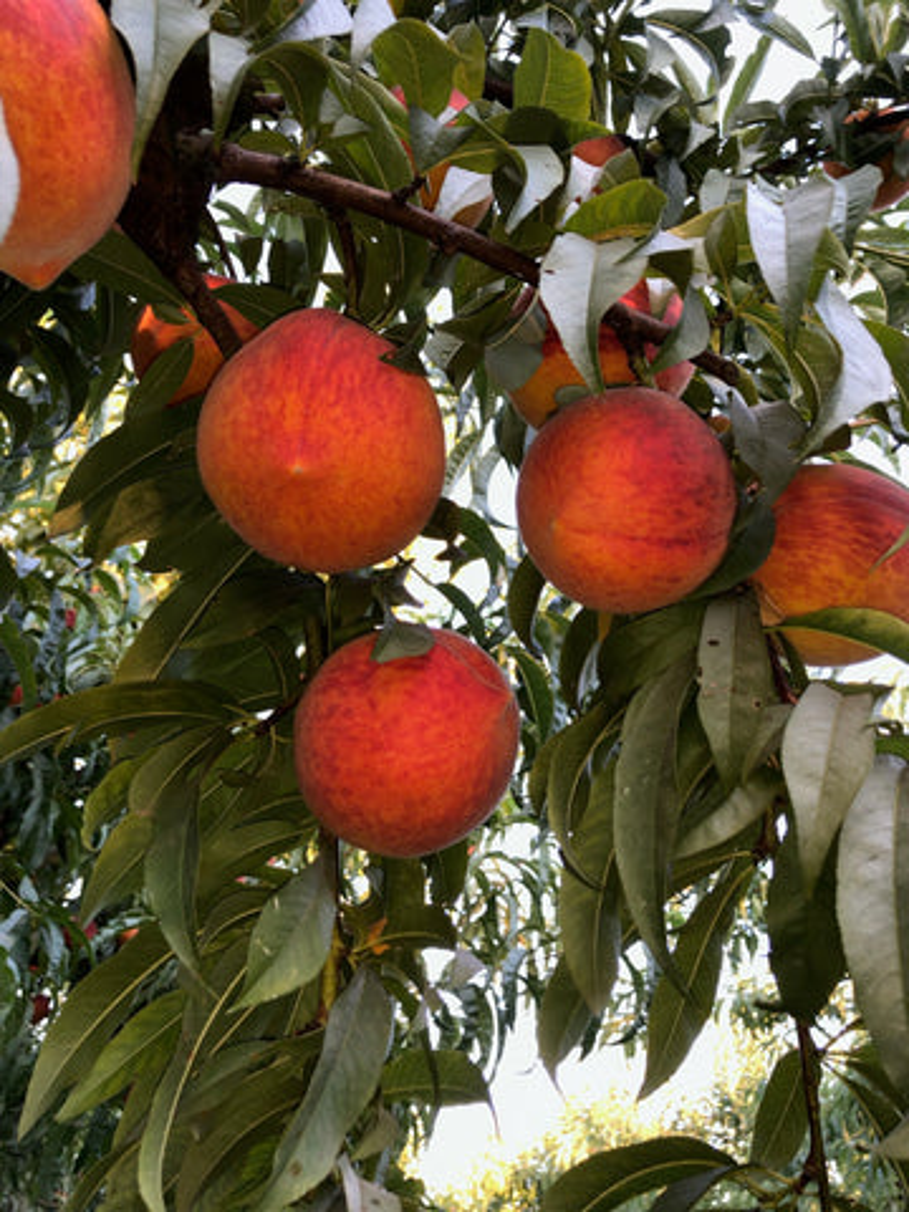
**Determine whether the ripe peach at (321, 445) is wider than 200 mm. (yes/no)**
No

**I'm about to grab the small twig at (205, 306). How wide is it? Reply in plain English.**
Just about 8 mm.

